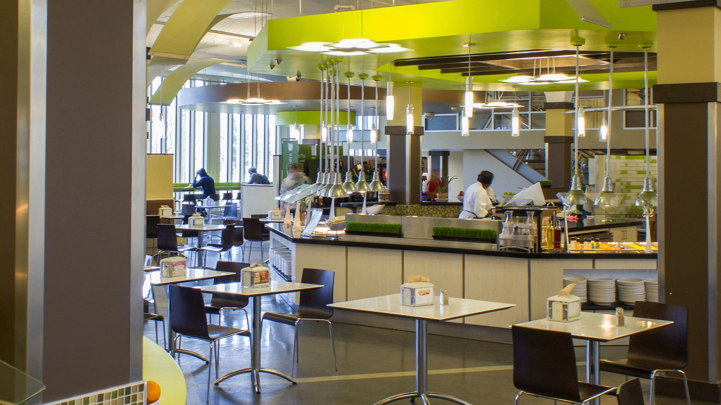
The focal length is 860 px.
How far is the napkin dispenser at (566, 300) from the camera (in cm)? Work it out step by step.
Endpoints: (570, 283), (570, 321)
True size ≈ 22.8 cm
Size in the image = 321 - 283 = 38 px
Depth = focal length · true size / size in the image = 860 · 22.8 / 38 = 516.0 cm
